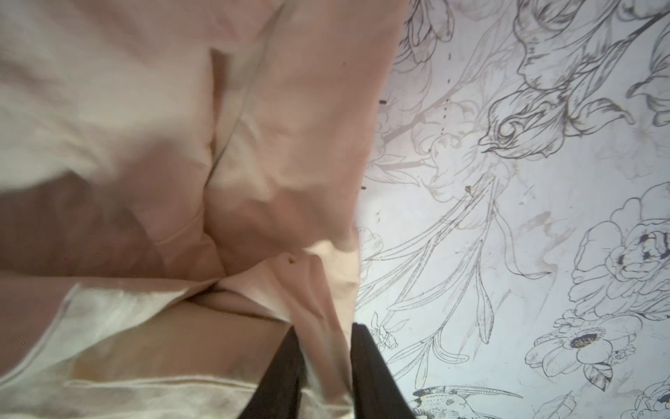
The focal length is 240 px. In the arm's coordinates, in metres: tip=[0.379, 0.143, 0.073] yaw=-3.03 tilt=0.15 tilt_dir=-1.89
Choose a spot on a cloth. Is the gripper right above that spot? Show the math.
Cloth: pixel (187, 118)
Going straight down, the gripper lands at: (331, 339)
Offset right in the picture ≈ -0.059 m
Offset up in the picture ≈ 0.079 m
Picture right, in the arm's axes = (cos(yaw), sin(yaw)) = (cos(-3.03), sin(-3.03)) = (-0.994, -0.111)
Picture up, in the arm's axes = (-sin(yaw), cos(yaw)) = (0.111, -0.994)
Move = offset right · picture right + offset up · picture up = -0.059 · (-0.994, -0.111) + 0.079 · (0.111, -0.994) = (0.067, -0.072) m
Goal = tip + move = (0.379, 0.143) + (0.067, -0.072) = (0.446, 0.071) m
Distance to move = √(0.067² + (-0.072)²) = 0.098 m
Lined up (within 0.02 m)? 0.098 ≥ 0.02, so no
